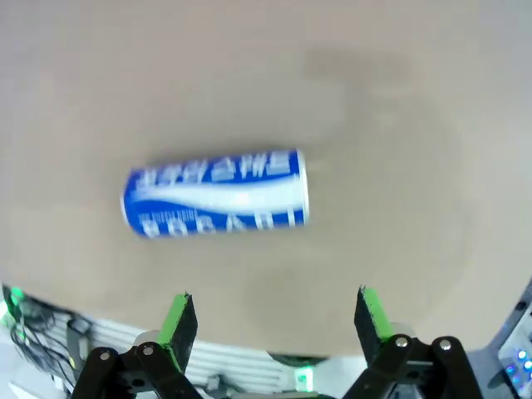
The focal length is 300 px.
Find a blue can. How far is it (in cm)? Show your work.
Location: (248, 191)
Endpoints: (210, 159), (218, 232)
Span in pixels = sqrt((218 - 210)**2 + (232 - 159)**2) = 73 px
True span ~ 5.3 cm
Distance = focal length * true span / span in pixels = 300 * 5.3 / 73 = 21.8 cm
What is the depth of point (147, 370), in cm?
8.5
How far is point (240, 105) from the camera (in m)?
0.23
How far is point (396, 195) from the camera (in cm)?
24.6
